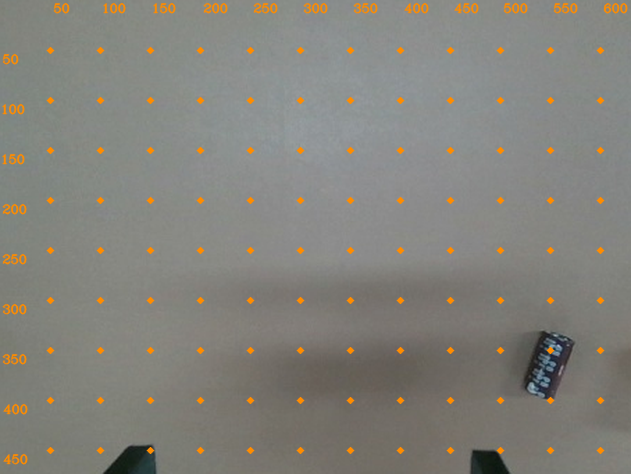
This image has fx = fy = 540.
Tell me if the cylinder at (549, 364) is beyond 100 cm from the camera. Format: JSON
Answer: {"result": false}
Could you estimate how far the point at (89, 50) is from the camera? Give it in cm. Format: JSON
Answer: {"result_cm": 52.0}
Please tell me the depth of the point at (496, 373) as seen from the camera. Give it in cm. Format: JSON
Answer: {"result_cm": 52.4}
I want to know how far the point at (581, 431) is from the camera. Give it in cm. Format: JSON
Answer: {"result_cm": 52.4}
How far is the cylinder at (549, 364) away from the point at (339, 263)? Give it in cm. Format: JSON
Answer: {"result_cm": 22.5}
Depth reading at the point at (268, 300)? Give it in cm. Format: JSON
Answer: {"result_cm": 53.2}
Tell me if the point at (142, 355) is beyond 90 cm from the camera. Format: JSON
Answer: {"result": false}
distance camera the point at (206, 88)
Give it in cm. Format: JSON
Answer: {"result_cm": 51.6}
